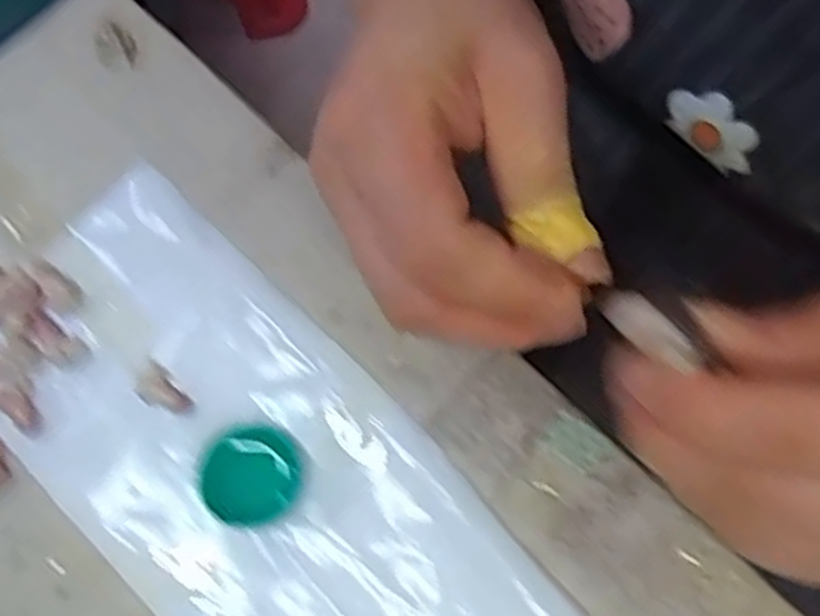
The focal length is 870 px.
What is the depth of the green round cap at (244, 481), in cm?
27.6
